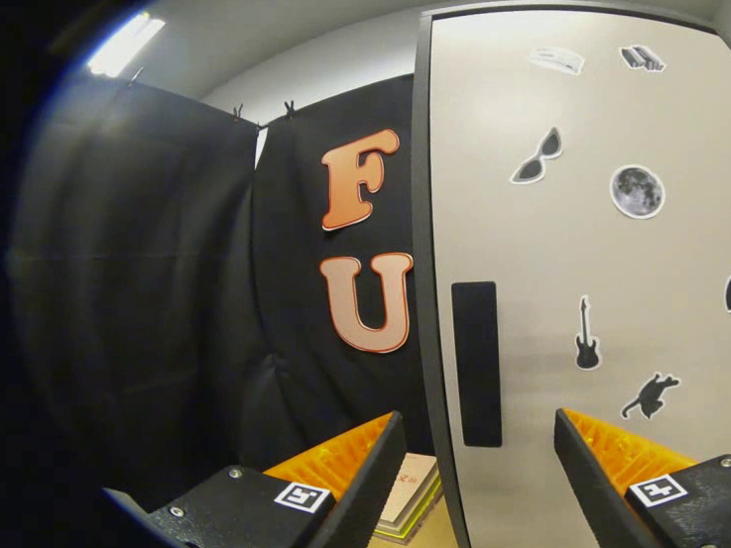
* **depth at the spot at pixel (299, 138):** 39.8 inches
* **the spot at pixel (212, 309) to the spot at pixel (592, 408) straight line:** 39.6 inches
* **the spot at pixel (592, 408) camera range:** 6.9 inches
* **straight-line distance the spot at pixel (394, 310) to the spot at pixel (402, 82):** 29.7 inches
* **depth reading for the spot at pixel (212, 309):** 37.1 inches
